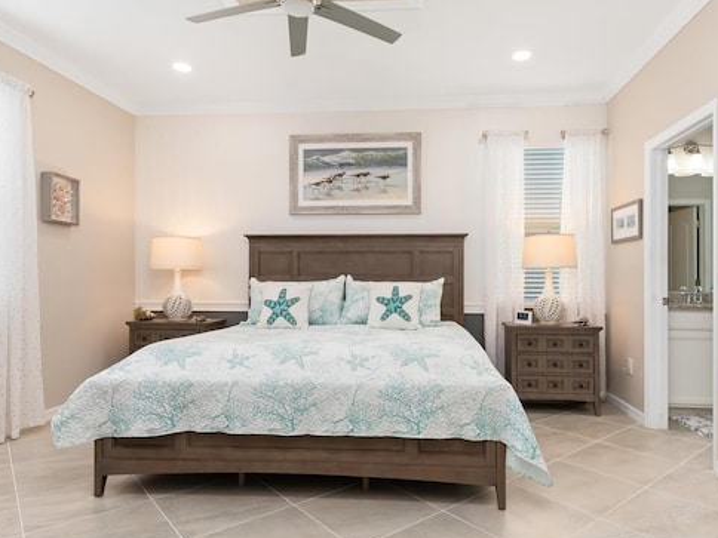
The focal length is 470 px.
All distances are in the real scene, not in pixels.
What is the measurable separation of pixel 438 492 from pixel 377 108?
3.46 m

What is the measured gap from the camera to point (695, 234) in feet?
15.3

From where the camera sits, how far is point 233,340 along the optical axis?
2.89 m

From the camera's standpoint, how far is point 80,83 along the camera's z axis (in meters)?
4.18

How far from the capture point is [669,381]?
387cm

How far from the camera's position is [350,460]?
234cm

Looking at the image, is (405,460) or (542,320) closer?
(405,460)

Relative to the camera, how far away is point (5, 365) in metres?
3.33

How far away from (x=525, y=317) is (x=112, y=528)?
3211 mm

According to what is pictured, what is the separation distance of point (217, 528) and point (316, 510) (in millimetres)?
443

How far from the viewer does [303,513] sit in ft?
7.27

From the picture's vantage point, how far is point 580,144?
4174 millimetres

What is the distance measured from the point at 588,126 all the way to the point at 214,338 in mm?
3710

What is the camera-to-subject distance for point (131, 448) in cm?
246

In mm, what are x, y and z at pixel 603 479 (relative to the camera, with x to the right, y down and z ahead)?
(1346, 1160, 2481)

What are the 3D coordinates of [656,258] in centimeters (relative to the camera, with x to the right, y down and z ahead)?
(217, -8, 329)

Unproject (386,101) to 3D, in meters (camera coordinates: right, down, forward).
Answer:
(0.27, -1.59, 4.52)

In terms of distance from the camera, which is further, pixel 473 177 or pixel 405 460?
pixel 473 177

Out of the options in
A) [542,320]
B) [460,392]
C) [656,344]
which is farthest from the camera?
[542,320]

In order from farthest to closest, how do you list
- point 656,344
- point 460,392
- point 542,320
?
point 542,320 → point 656,344 → point 460,392

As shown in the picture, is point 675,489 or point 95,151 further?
point 95,151

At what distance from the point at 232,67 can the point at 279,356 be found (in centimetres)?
265

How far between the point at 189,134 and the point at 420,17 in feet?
8.97
